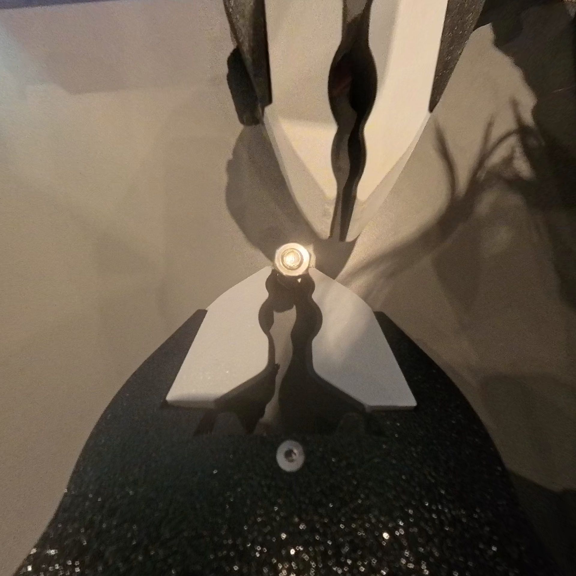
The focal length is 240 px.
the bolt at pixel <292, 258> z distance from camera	11 cm
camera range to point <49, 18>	19 cm
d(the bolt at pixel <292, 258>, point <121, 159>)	15 cm
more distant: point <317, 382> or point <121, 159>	Point <121, 159>
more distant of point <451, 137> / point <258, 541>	Point <451, 137>
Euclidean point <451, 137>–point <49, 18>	32 cm
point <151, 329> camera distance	14 cm
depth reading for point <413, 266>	15 cm
